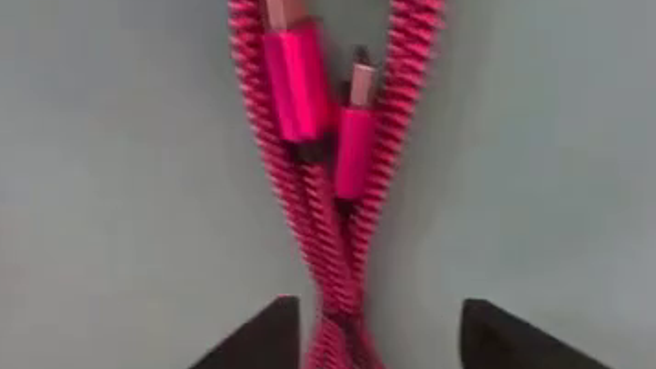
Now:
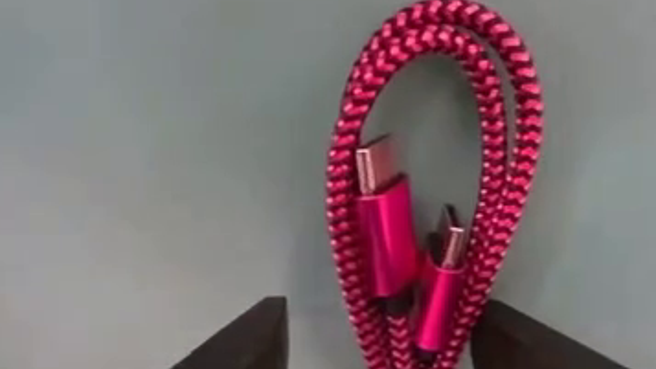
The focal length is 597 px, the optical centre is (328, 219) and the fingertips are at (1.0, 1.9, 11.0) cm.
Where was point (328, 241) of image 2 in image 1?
[236, 85]
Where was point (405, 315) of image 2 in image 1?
[320, 164]
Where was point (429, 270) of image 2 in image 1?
[339, 115]
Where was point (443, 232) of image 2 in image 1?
[352, 73]
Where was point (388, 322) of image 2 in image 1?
[303, 170]
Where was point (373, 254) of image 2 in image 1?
[280, 96]
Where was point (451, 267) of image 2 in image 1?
[360, 107]
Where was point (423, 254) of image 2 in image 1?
[335, 101]
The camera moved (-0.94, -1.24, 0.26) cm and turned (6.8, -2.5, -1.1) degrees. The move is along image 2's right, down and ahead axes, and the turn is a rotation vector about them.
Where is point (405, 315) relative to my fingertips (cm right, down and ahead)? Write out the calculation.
In image 1: (320, 164)
Lens distortion: small
With the camera's turn undone = (320, 164) rotated by (-6.8, 2.5, 1.1) degrees = (346, 235)
Parallax in y = 235 - 315 = -80 px
Pixels from centre = 235 - 219 = 16 px
Depth = (focal length * move down - pixels from centre * move ahead) / parallax = (597 * (-1.24) - 16 * 0.26) / (-80) = (-740.28 - 4.16) / (-80) = -744.44 / (-80) = 9.3 cm
Right of the camera = (x - centre x) * depth / focal length = (405 - 328) * 9.3 / 597 = 1.2 cm
Down from the camera = (y - centre y) * depth / focal length = (315 - 219) * 9.3 / 597 = 1.5 cm
Offset = (right, down, depth) - fingertips = (1.2, 1.5, 9.3) - (1.0, 1.9, 11.0) = (0.2, -0.4, -1.7) cm
Would the fingertips close on that exact spot? yes
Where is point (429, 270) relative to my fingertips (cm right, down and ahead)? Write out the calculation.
In image 1: (339, 115)
Lens distortion: small
With the camera's turn undone = (339, 115) rotated by (-6.8, 2.5, 1.1) degrees = (366, 187)
Parallax in y = 187 - 270 = -83 px
Pixels from centre = 187 - 219 = -32 px
Depth = (focal length * move down - pixels from centre * move ahead) / parallax = (597 * (-1.24) - (-32) * 0.26) / (-83) = (-740.28 - (-8.32)) / (-83) = -731.96 / (-83) = 8.8 cm
Right of the camera = (x - centre x) * depth / focal length = (429 - 328) * 8.8 / 597 = 1.5 cm
Down from the camera = (y - centre y) * depth / focal length = (270 - 219) * 8.8 / 597 = 0.8 cm
Offset = (right, down, depth) - fingertips = (1.5, 0.8, 8.8) - (1.0, 1.9, 11.0) = (0.5, -1.1, -2.2) cm
Would the fingertips close on that exact spot? no
